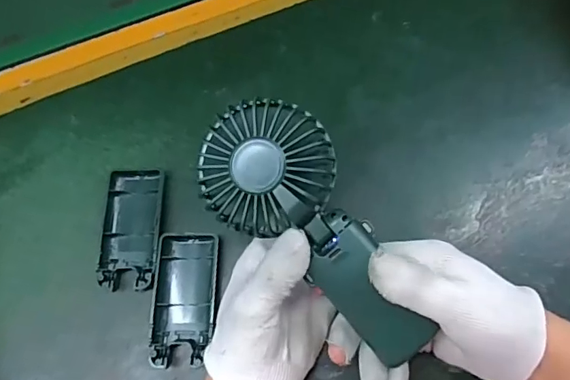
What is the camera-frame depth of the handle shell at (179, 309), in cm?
35.1
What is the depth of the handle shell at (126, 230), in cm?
36.9
